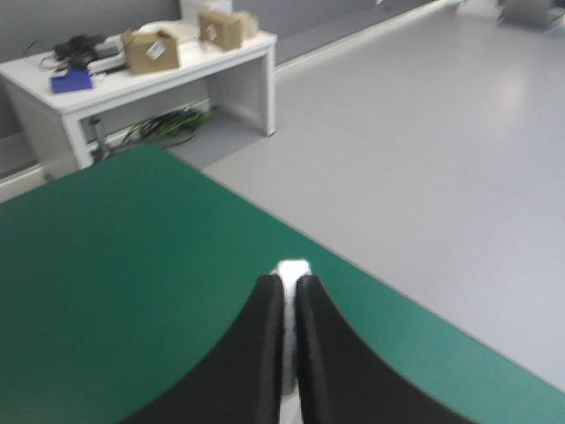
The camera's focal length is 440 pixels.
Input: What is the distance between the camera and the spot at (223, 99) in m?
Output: 3.02 m from the camera.
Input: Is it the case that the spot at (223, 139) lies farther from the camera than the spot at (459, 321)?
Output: Yes
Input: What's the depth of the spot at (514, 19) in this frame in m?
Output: I'd estimate 4.60 m.
